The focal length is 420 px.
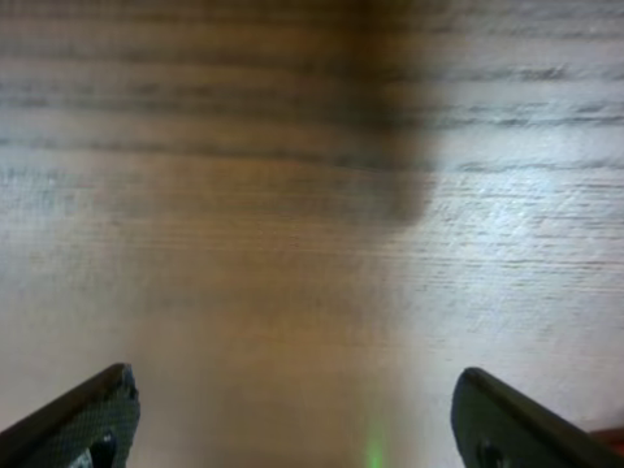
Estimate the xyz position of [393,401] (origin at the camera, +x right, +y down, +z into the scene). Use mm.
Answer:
(33, 68, 174)

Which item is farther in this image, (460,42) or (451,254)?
(451,254)

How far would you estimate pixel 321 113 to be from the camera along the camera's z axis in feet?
0.278

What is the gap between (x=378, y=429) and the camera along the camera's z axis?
0.195 meters

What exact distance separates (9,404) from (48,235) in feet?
0.473

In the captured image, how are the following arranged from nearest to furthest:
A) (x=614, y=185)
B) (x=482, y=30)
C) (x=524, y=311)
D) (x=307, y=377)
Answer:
1. (x=482, y=30)
2. (x=614, y=185)
3. (x=524, y=311)
4. (x=307, y=377)

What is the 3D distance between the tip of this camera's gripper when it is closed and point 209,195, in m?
0.049

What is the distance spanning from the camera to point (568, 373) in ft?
0.495

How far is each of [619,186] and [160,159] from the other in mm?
102

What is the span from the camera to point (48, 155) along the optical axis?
95 millimetres

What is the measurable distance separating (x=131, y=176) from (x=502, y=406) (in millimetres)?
91

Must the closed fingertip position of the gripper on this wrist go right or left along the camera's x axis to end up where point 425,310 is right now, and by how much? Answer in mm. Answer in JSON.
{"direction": "right", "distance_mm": 38}

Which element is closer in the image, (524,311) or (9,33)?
(9,33)

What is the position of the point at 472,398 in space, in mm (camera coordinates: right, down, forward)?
(33, 34, 87)

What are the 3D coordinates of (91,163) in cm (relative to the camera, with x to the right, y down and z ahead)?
(-5.1, -1.6, 9.5)

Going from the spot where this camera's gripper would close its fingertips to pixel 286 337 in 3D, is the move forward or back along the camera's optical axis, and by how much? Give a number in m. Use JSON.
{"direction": "forward", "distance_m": 0.049}

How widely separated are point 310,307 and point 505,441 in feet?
0.220

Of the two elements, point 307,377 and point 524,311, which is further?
point 307,377

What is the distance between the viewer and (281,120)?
0.086m

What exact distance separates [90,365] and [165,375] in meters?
0.031

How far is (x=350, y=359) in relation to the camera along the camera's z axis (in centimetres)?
15.2

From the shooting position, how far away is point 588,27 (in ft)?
0.235

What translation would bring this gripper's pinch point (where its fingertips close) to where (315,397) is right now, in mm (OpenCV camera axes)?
(5, 33, 80)

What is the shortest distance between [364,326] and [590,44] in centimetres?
9.4

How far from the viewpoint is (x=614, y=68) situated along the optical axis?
0.249ft

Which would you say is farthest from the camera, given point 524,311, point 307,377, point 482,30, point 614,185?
point 307,377

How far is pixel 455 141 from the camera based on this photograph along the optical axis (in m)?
0.088
